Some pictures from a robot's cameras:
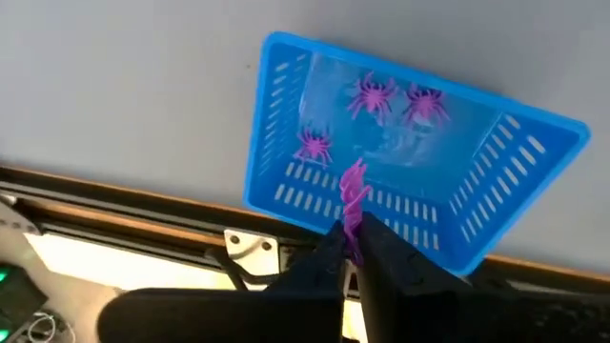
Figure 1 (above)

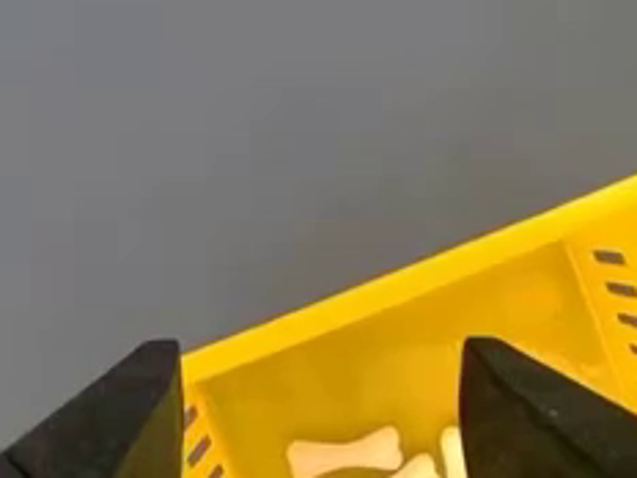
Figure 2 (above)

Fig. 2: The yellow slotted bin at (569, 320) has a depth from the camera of 0.199 metres.
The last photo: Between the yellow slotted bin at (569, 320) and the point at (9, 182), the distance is 0.129 metres.
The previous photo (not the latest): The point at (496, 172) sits 0.187 metres from the camera.
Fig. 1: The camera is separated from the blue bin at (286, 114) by 0.204 metres.
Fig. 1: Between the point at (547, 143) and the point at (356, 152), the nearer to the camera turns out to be the point at (547, 143).
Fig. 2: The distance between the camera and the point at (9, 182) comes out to 0.200 metres.
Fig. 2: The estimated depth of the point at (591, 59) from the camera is 0.193 metres.
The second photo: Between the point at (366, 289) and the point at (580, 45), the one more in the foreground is the point at (366, 289).
